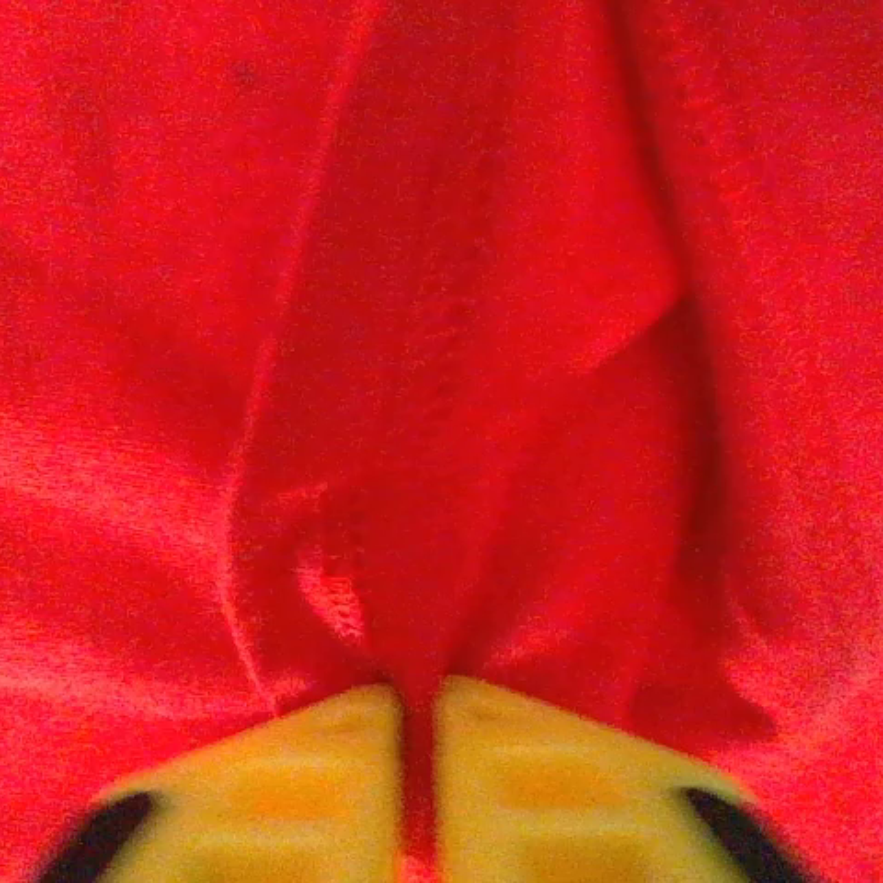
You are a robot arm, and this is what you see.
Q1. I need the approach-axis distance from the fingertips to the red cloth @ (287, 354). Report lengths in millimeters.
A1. 15

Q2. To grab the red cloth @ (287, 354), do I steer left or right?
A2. left

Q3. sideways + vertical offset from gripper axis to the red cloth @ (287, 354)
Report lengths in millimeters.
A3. 16 left; 44 up

